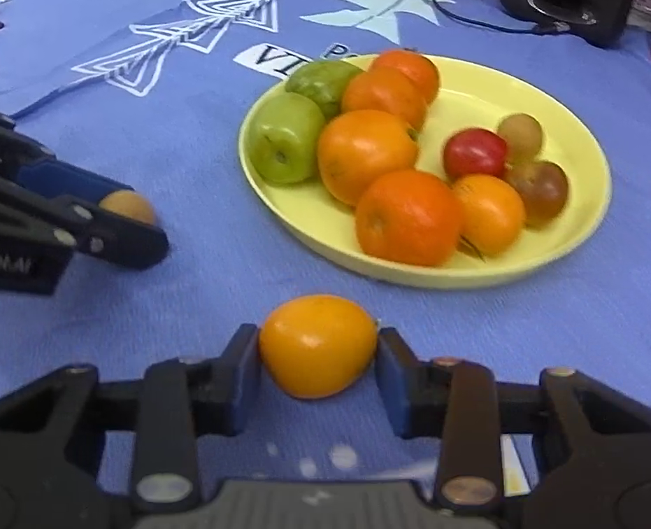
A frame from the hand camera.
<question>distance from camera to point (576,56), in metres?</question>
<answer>The depth is 0.342 metres.</answer>
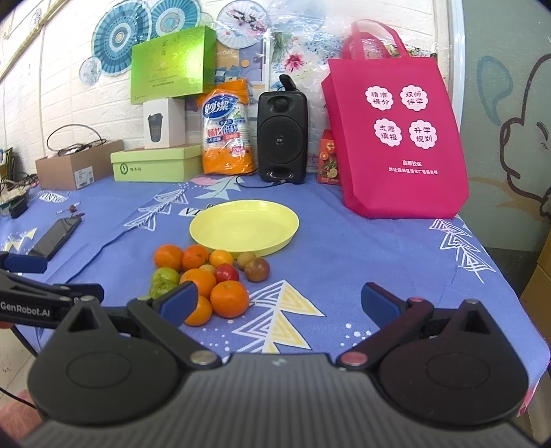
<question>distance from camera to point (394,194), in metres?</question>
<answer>The depth is 0.467 metres.</answer>
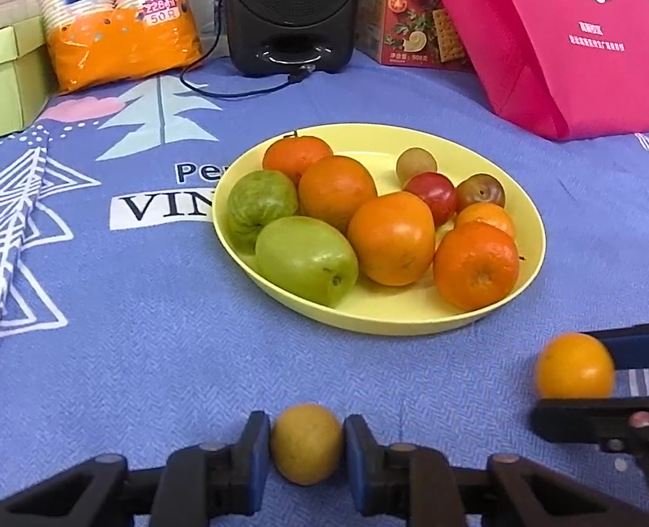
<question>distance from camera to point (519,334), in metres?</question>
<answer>The depth is 0.207 metres.</answer>
